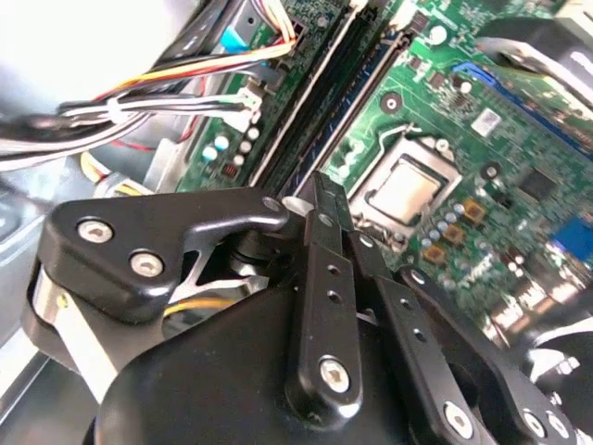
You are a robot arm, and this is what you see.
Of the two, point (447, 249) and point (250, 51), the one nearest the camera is point (250, 51).
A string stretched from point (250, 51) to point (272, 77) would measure 1.8 cm.
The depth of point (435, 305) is 11.0 cm.
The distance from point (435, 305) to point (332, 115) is 11.5 cm.
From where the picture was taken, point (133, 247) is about 7.6 cm away.
